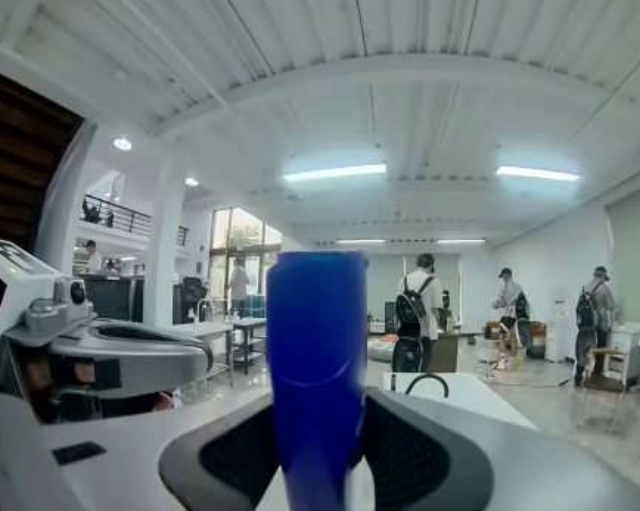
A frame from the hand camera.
> If you measured from the camera, would the surface at (454, 371) or the surface at (213, 159) be closer?
Comparing how far the surface at (454, 371) and the surface at (213, 159) are from the camera, the nearer is the surface at (454, 371).
> What's nearer the camera in this picture, the surface at (460, 128) or the surface at (538, 245)?
When the surface at (460, 128) and the surface at (538, 245) are compared by distance to the camera, the closer is the surface at (460, 128).
> How distant is the surface at (210, 131) from the surface at (480, 305) in meters? No need to be exact.
The distance of the surface at (480, 305) from the surface at (210, 131) is about 6.1 m.
> How much distance separates the camera from the surface at (480, 305) in meters? No need to be exact.
The surface at (480, 305) appears at a camera distance of 4.5 m.
